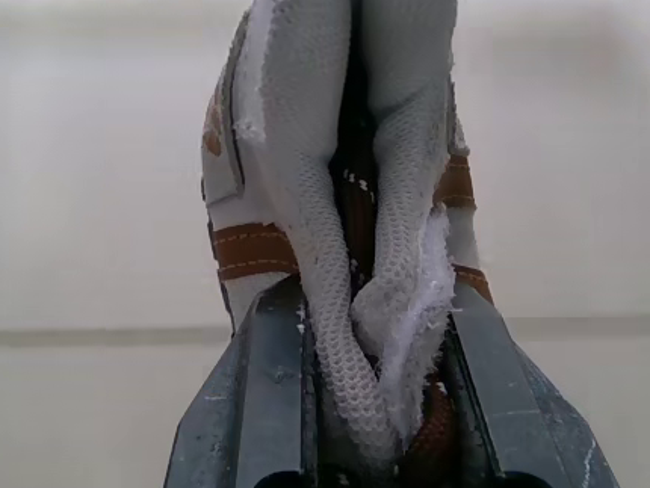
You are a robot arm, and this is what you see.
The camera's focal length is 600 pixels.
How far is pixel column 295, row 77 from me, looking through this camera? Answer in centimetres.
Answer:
7.4 cm
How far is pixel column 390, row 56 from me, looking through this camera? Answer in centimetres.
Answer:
7.7 cm
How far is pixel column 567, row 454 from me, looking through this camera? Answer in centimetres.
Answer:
6.1 cm
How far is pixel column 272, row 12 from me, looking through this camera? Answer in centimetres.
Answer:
7.2 cm
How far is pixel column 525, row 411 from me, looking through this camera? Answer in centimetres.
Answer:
6.2 cm
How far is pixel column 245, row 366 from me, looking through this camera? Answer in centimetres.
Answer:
6.7 cm
